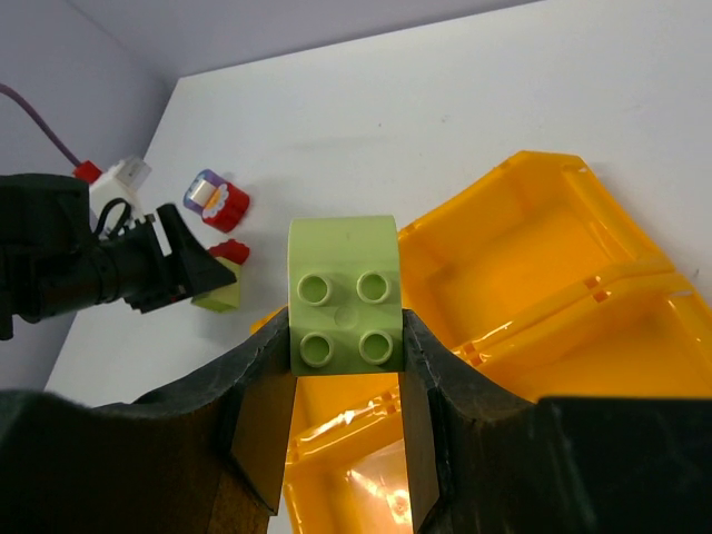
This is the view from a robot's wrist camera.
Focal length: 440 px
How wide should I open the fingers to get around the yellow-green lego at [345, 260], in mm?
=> 31 millimeters.
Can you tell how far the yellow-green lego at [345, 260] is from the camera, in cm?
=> 12.5 centimeters.
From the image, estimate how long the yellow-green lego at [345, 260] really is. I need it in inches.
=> 1.8 inches.
